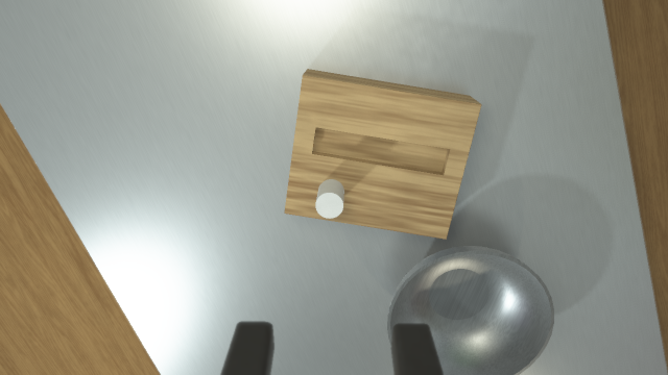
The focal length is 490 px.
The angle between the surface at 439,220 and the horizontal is 0°.
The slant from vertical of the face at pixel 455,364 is 30°.
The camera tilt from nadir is 20°.
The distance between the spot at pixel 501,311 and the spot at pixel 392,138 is 9 inches.
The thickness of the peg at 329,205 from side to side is 1 inch.
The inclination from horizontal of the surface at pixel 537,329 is 71°.
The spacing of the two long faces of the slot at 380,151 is 1 inch.
